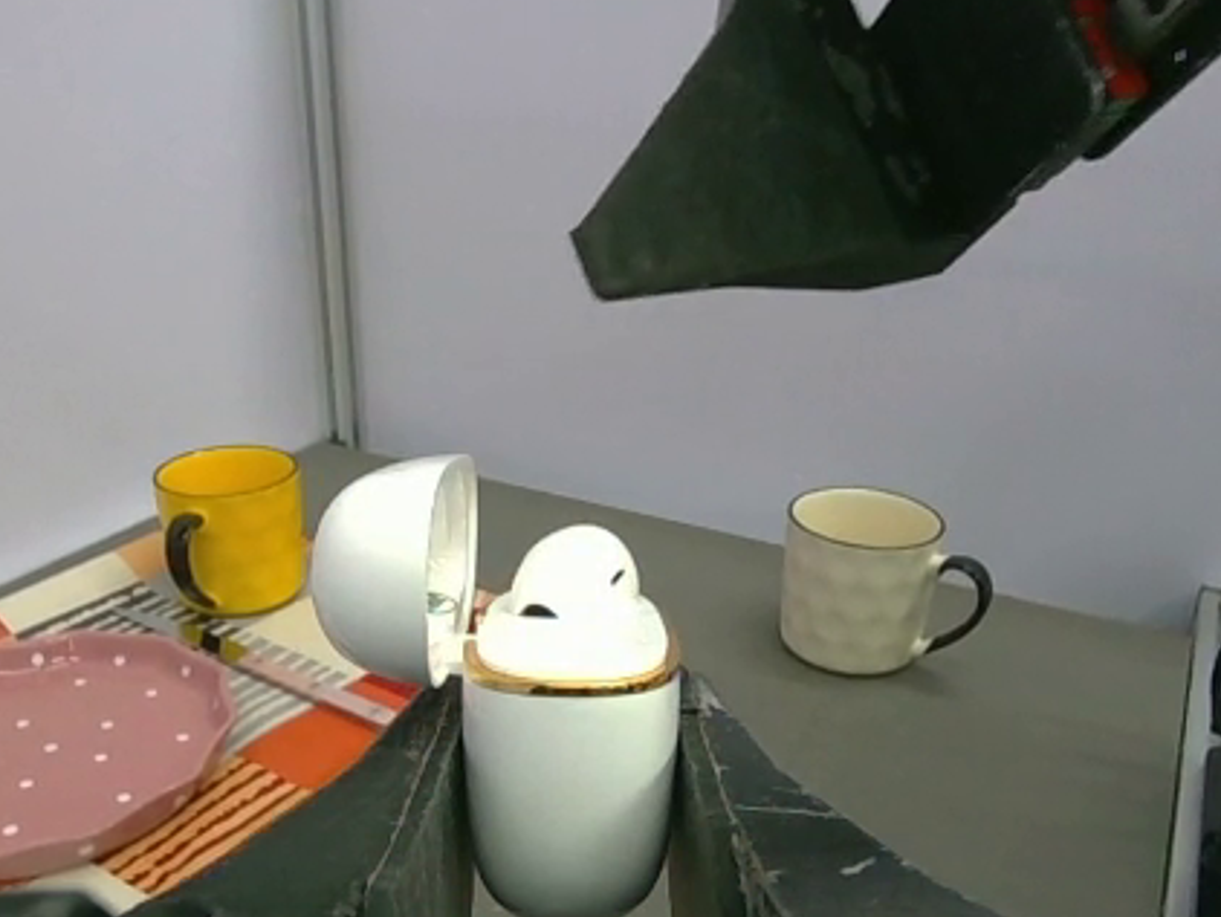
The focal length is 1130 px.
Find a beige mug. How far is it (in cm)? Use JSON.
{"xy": [860, 562], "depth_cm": 62.6}
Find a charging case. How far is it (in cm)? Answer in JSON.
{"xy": [565, 687], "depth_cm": 10.6}
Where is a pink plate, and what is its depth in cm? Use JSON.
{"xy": [18, 759], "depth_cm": 56.2}
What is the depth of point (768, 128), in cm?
20.7
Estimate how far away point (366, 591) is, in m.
0.110
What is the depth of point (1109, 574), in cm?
78.0
